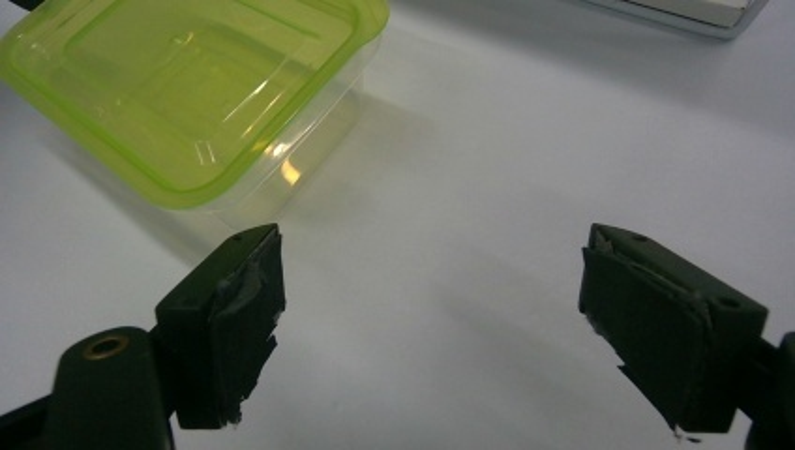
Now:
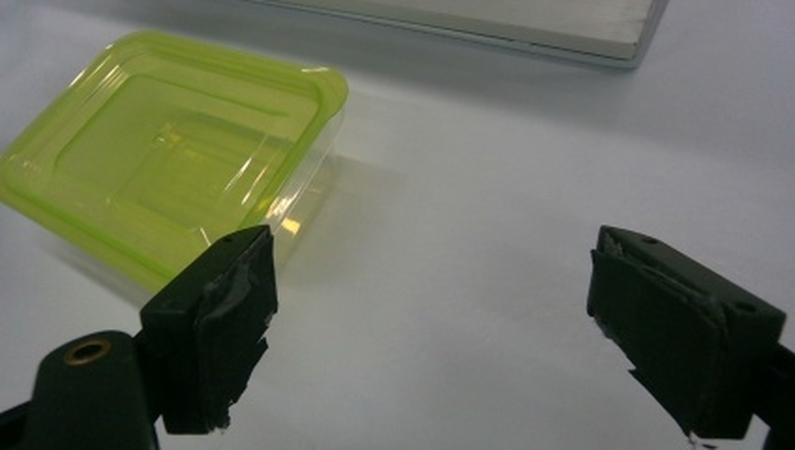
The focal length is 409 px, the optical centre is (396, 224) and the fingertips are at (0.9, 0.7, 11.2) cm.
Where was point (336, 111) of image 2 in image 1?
[371, 38]
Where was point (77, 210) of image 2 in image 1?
[85, 107]
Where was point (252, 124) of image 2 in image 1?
[274, 43]
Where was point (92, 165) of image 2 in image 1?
[104, 60]
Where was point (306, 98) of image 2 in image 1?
[341, 20]
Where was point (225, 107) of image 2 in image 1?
[251, 20]
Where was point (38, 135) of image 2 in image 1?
[48, 17]
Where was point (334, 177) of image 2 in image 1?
[357, 114]
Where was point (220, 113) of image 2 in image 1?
[244, 26]
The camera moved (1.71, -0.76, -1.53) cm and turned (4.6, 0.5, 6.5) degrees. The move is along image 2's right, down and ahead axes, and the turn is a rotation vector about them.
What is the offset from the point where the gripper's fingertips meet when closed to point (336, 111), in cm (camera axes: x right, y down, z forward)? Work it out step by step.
In image 1: (371, 38)
Lens distortion: small
Corrected for the turn = (371, 38) rotated by (-4.6, -0.5, -6.5) degrees = (350, 80)
Parallax in y = 80 - 111 = -31 px
Pixels from centre = 80 - 224 = -144 px
Depth = (focal length × move down - pixels from centre × move ahead) / parallax = (409 × (-0.76) - (-144) × (-1.53)) / (-31) = (-310.84 - 220.32) / (-31) = -531.16 / (-31) = 17.1 cm
Right of the camera = (x - centre x) × depth / focal length = (336 - 396) × 17.1 / 409 = -2.5 cm
Down from the camera = (y - centre y) × depth / focal length = (111 - 224) × 17.1 / 409 = -4.7 cm
From the fingertips = (right, down, depth) - fingertips = (-2.5, -4.7, 17.1) - (0.9, 0.7, 11.2) = (-3.4, -5.4, 5.9) cm
If I closed now, would that point be between the fingertips? no
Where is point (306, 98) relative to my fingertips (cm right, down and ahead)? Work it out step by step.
In image 1: (341, 20)
Lens distortion: small
Corrected for the turn = (341, 20) rotated by (-4.6, -0.5, -6.5) degrees = (319, 67)
Parallax in y = 67 - 98 = -31 px
Pixels from centre = 67 - 224 = -157 px
Depth = (focal length × move down - pixels from centre × move ahead) / parallax = (409 × (-0.76) - (-157) × (-1.53)) / (-31) = (-310.84 - 240.21) / (-31) = -551.05 / (-31) = 17.8 cm
Right of the camera = (x - centre x) × depth / focal length = (306 - 396) × 17.8 / 409 = -3.9 cm
Down from the camera = (y - centre y) × depth / focal length = (98 - 224) × 17.8 / 409 = -5.5 cm
From the fingertips = (right, down, depth) - fingertips = (-3.9, -5.5, 17.8) - (0.9, 0.7, 11.2) = (-4.8, -6.2, 6.6) cm
If I closed now, would that point be between the fingertips? no
